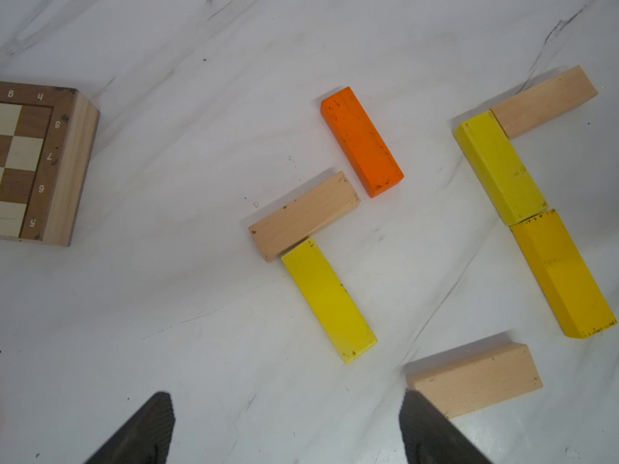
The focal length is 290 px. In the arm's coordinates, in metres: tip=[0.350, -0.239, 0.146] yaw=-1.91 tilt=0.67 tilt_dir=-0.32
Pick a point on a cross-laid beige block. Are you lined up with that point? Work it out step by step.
Cross-laid beige block: pixel (303, 216)
Where the gripper would land if lowered vertically: (291, 351)
Error right in the image ≈ 0.011 m
Error up in the image ≈ 0.098 m
Image right, in the arm's axes = (cos(yaw), sin(yaw)) = (cos(-1.91), sin(-1.91)) = (-0.333, -0.943)
Image up, in the arm's axes = (-sin(yaw), cos(yaw)) = (0.943, -0.333)
Move = error right × image right + error up × image up = 0.011 × (-0.333, -0.943) + 0.098 × (0.943, -0.333) = (0.089, -0.043) m
Goal = tip + move = (0.350, -0.239) + (0.089, -0.043) = (0.439, -0.282) m
Distance to move = √(0.089² + (-0.043)²) = 0.099 m
Lined up (within 0.02 m)? 0.099 ≥ 0.02, so no
